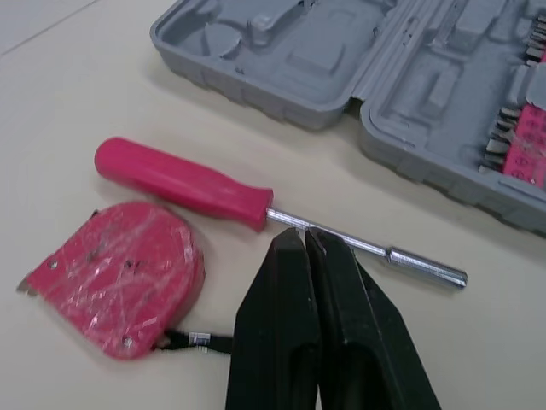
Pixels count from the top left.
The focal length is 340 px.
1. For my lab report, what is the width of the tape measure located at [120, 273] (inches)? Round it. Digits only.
2
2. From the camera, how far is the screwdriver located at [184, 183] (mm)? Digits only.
146
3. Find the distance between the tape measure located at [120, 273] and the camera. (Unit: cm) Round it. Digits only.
13
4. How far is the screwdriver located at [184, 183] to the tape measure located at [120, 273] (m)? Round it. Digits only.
0.04
